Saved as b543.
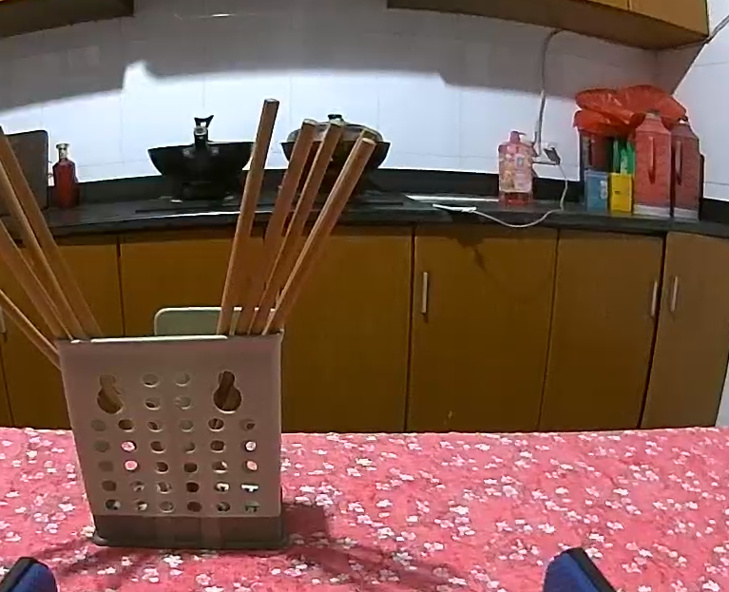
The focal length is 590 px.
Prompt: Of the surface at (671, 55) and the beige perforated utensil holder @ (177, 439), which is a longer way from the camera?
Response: The surface at (671, 55).

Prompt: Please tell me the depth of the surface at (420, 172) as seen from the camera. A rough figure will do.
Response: 2.0 m.

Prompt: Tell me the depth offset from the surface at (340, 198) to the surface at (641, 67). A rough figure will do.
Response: 1.8 m.

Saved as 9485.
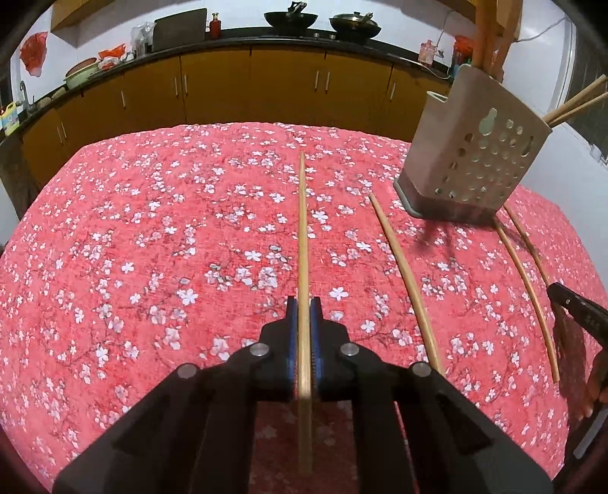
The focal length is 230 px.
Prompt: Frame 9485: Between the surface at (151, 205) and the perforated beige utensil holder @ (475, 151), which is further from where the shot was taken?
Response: The surface at (151, 205).

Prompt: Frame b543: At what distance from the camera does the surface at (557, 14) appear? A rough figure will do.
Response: 1.8 m.

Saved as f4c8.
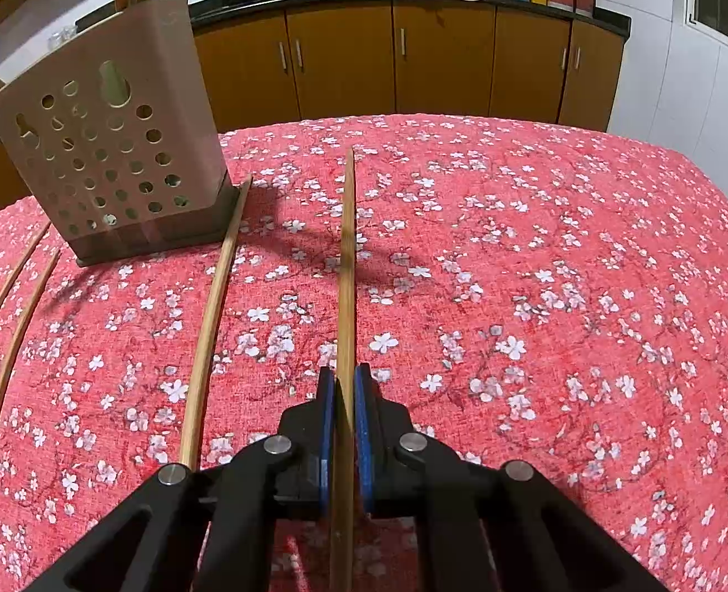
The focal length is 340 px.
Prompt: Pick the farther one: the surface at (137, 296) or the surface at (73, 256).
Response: The surface at (73, 256).

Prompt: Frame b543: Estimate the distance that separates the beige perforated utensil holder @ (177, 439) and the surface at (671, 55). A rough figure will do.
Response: 2.4 m.

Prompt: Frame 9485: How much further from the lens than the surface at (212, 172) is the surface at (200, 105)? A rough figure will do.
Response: 0.8 m.

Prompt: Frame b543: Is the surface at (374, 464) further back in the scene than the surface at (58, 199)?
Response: No.

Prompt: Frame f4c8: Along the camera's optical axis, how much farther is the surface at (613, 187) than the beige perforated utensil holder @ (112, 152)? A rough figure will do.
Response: 0.1 m.

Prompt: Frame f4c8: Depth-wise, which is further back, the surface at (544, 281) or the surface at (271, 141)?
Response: The surface at (271, 141).

